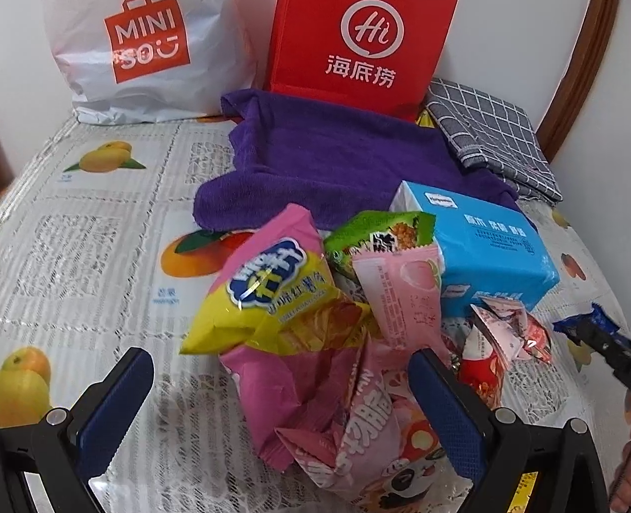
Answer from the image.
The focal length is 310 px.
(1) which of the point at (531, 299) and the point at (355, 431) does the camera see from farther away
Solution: The point at (531, 299).
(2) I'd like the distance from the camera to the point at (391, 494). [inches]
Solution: 4.0 in.
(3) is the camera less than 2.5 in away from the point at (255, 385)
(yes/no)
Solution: No.
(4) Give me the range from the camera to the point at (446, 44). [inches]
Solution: 16.7 in.
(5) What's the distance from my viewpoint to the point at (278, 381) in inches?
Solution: 4.7 in.
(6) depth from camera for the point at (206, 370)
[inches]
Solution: 5.9 in.
